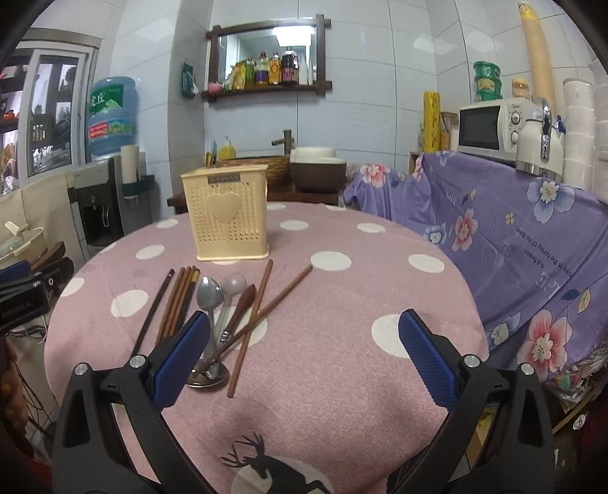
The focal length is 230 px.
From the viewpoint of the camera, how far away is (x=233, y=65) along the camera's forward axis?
1.030 m

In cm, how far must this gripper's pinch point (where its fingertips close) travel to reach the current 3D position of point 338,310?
16.0

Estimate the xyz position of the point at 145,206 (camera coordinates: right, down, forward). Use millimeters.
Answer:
(-817, -200, 999)

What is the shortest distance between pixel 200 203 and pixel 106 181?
2.590 ft

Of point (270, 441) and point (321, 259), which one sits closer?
point (270, 441)

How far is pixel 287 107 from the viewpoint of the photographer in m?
1.202

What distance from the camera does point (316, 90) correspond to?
1122 mm

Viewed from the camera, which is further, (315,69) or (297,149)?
(315,69)

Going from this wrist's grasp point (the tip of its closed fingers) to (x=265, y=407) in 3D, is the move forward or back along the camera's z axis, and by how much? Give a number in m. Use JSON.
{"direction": "forward", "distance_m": 0.027}

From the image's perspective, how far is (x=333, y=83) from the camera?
1126 mm

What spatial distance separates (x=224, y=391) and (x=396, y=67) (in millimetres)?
1642

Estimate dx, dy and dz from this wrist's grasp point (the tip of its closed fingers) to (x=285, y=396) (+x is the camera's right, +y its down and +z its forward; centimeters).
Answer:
(-1.7, 9.2, 3.9)

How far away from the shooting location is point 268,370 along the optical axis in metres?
0.195

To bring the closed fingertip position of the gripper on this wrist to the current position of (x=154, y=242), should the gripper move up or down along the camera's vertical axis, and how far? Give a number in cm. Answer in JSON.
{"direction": "up", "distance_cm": 4.3}

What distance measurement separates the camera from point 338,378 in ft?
0.609

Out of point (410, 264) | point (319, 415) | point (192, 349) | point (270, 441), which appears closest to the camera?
point (192, 349)

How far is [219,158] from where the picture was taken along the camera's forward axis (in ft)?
4.129

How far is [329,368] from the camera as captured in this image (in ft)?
0.644

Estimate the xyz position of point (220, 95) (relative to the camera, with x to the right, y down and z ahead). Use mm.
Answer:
(-499, -899, 1132)

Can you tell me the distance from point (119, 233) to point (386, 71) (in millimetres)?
1699

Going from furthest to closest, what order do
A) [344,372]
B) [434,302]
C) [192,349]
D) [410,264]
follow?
[410,264] > [434,302] > [344,372] > [192,349]

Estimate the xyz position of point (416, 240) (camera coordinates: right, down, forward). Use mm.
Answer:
(252, -11, 478)

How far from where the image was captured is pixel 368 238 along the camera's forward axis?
0.485 meters

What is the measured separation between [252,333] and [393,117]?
1.425m

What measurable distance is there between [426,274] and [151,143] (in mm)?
1258

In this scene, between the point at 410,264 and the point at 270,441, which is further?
the point at 410,264

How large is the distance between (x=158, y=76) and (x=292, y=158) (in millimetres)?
848
